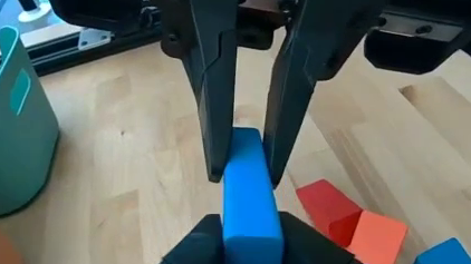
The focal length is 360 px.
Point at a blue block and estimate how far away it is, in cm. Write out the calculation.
Position in the image: (251, 223)
Edge pixels: (223, 218), (278, 218)
Size in pixels = 278 - 223 = 55 px
Physical size ≈ 1.4 cm
Depth = focal length × physical size / size in pixels = 360 × 1.4 / 55 = 9.2 cm
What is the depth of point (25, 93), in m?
0.379
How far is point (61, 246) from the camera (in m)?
0.323
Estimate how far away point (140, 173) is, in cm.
36.5
